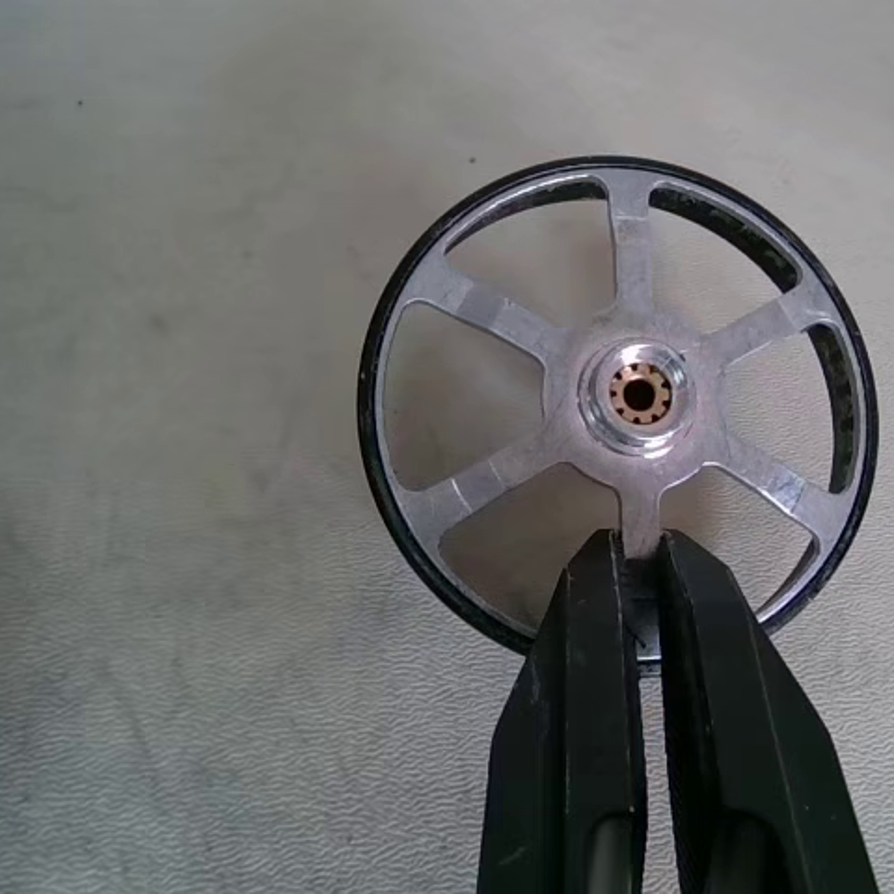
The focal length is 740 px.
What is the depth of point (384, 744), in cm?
10.9
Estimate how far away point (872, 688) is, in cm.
12.4
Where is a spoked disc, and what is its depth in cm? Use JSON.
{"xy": [634, 418], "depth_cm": 9.9}
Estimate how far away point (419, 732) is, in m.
0.11
